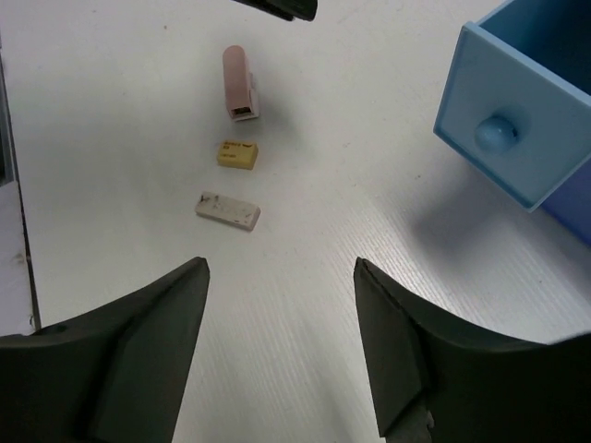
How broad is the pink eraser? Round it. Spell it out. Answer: three centimetres
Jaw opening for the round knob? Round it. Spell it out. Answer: two centimetres
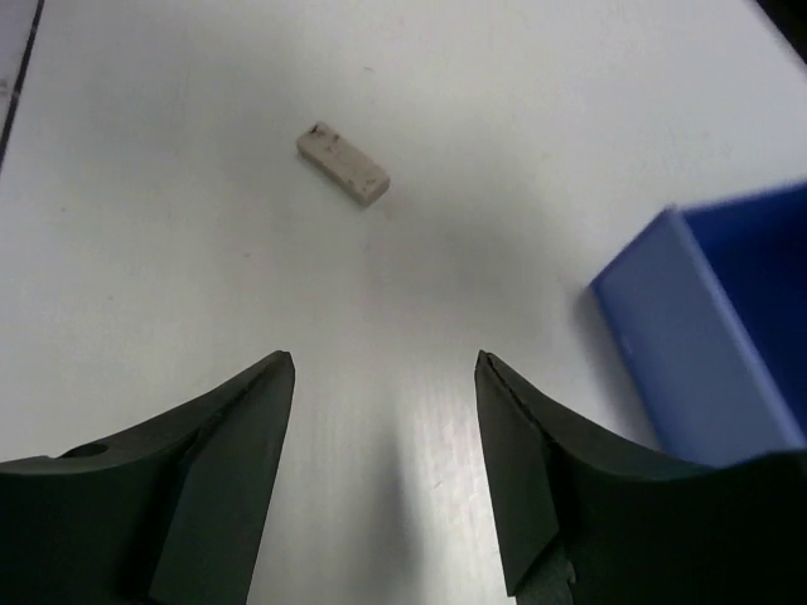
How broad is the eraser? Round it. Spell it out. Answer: two centimetres
